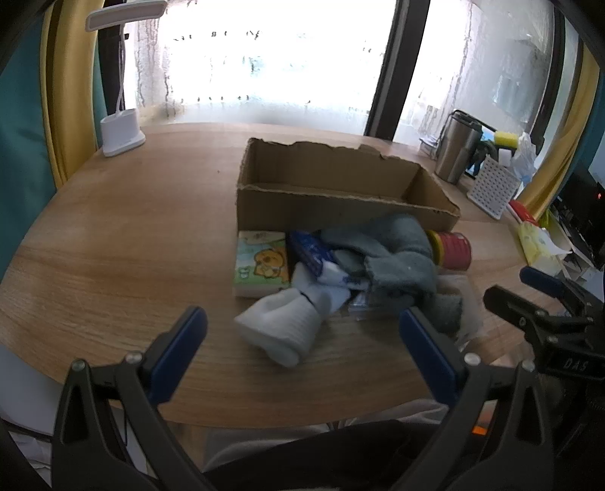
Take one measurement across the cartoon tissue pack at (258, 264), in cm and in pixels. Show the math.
True span ≈ 4.5 cm
Endpoints: (235, 264), (287, 264)
Span in the image = 287 − 235 = 52 px
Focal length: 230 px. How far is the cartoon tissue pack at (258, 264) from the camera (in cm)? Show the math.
Distance = focal length × true span ÷ span in the image = 230 × 4.5 ÷ 52 = 19.9 cm
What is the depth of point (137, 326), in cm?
15.5
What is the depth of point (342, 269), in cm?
18.6
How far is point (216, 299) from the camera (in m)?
0.19
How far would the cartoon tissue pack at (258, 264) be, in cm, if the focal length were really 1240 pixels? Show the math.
Distance = focal length × true span ÷ span in the image = 1240 × 4.5 ÷ 52 = 107.3 cm
